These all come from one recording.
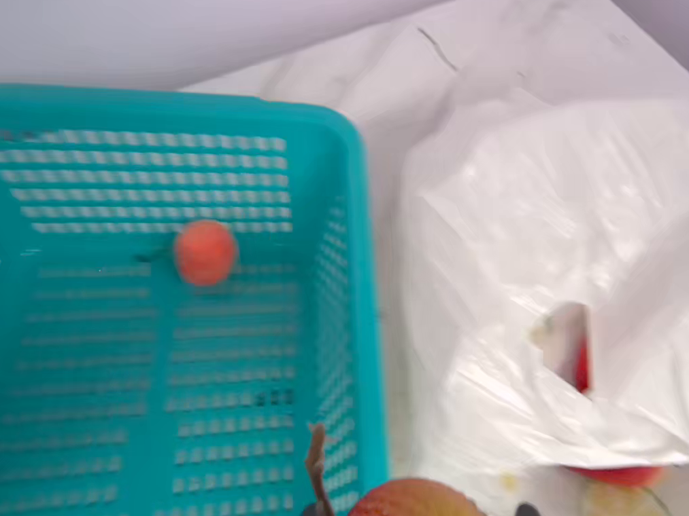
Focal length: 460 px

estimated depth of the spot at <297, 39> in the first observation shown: 19 inches
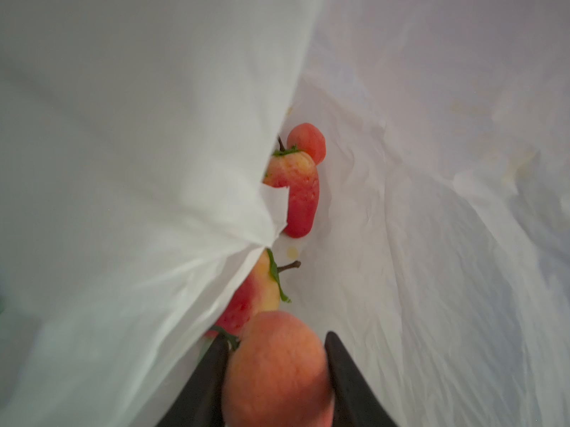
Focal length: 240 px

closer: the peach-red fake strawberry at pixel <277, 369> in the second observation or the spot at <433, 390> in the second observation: the peach-red fake strawberry at pixel <277, 369> in the second observation
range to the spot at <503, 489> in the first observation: 11 inches
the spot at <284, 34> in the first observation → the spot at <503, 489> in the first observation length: 17 inches
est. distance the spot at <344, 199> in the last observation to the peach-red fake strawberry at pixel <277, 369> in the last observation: 9 inches
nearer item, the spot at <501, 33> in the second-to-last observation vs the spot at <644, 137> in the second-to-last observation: the spot at <644, 137> in the second-to-last observation
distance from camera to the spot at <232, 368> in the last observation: 3 inches
